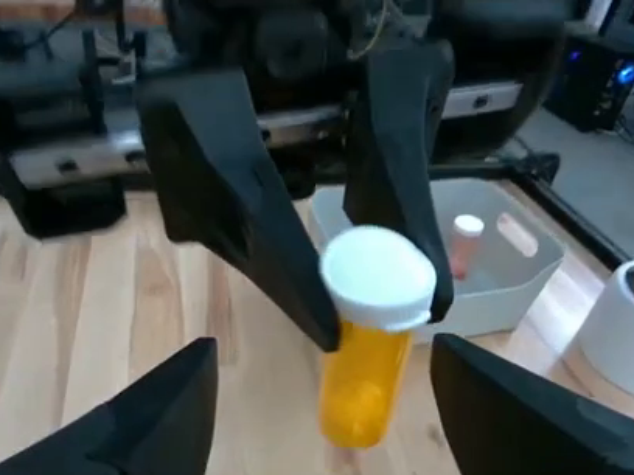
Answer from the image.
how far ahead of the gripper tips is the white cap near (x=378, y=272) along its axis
around 0.9 centimetres
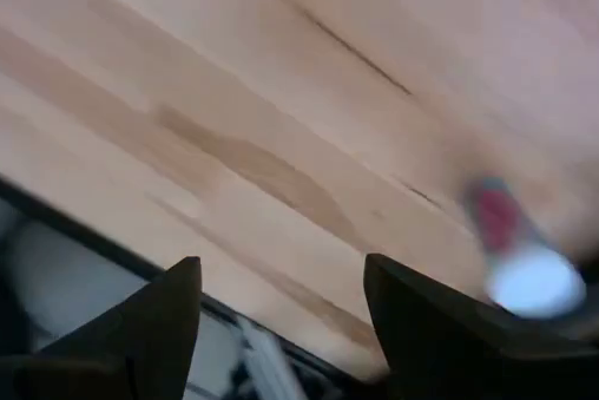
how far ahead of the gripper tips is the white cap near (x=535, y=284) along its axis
around 2.3 centimetres
